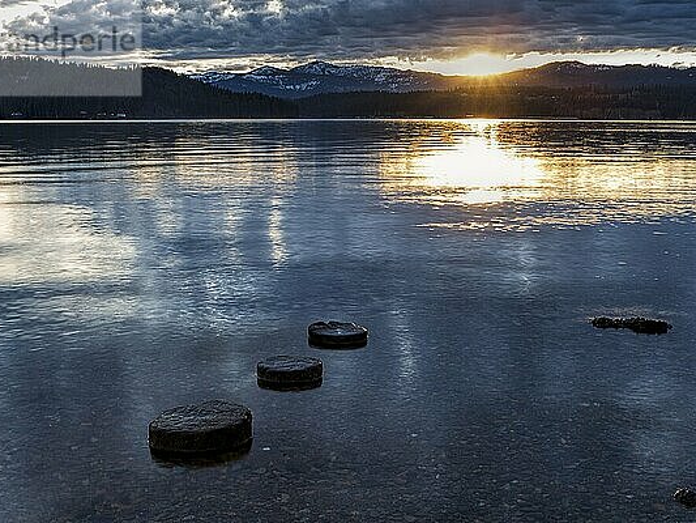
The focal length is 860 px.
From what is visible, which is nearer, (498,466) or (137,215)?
(498,466)

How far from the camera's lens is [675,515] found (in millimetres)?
6360

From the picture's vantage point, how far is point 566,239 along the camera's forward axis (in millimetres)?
19707

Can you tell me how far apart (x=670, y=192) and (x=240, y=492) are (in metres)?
27.4

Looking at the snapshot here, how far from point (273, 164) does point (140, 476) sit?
40435 millimetres

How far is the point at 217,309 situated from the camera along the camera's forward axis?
1311 cm

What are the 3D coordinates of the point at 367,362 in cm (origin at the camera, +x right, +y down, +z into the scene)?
(24, 123, 1039)

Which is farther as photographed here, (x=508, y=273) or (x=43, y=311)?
(x=508, y=273)

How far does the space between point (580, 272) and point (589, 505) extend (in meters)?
9.86

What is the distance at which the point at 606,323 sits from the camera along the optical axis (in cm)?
1220

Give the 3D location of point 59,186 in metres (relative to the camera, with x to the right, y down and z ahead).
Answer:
(-10.96, -2.85, 32.39)

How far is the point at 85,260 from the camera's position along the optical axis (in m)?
17.0

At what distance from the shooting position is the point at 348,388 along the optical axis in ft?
30.8

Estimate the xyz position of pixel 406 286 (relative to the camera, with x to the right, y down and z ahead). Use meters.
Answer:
(1.01, 0.44, 14.75)

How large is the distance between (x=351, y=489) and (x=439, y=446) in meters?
1.18

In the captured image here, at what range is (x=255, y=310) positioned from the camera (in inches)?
515

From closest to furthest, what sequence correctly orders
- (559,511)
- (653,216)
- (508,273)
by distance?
(559,511)
(508,273)
(653,216)

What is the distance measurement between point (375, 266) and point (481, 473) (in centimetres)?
978

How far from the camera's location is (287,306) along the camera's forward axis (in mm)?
13356

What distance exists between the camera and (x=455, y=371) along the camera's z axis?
993 cm

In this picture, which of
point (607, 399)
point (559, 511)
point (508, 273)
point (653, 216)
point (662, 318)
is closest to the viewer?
point (559, 511)

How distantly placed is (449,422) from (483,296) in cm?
586

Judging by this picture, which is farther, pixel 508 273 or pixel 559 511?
pixel 508 273
